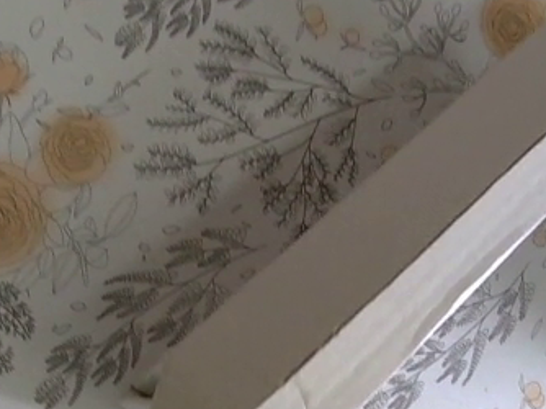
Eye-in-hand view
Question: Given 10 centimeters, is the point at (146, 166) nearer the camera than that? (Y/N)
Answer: N

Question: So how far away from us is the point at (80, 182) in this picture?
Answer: 24.3 centimeters

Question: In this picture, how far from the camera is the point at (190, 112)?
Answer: 26.5 centimeters

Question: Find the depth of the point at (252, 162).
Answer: 27.2 centimeters

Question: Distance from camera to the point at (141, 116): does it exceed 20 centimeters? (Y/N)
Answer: Y

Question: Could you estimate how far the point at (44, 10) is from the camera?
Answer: 24.7 centimeters

